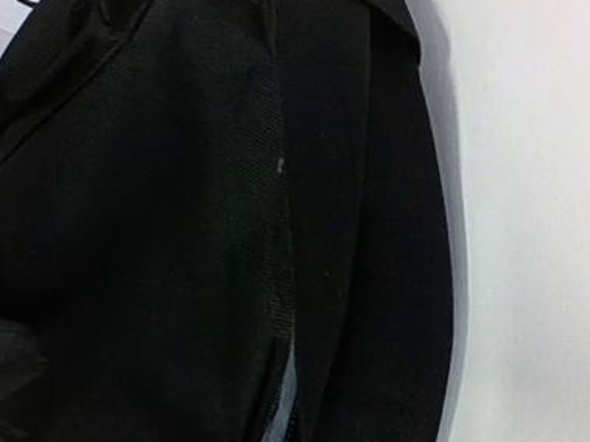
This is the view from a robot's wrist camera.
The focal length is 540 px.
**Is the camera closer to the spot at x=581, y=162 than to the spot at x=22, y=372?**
No

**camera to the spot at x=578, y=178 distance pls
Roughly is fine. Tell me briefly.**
17 cm or so.

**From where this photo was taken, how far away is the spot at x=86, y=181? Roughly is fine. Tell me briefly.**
17 cm or so.

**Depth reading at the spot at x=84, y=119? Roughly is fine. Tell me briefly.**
17 cm.

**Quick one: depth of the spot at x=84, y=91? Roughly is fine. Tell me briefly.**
Depth: 17 cm.

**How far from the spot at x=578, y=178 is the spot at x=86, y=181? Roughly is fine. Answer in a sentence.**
That's roughly 17 cm.

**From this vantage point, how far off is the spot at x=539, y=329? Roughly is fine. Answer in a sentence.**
It's about 17 cm away.

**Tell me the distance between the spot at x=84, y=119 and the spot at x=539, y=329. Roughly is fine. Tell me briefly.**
Just about 17 cm.

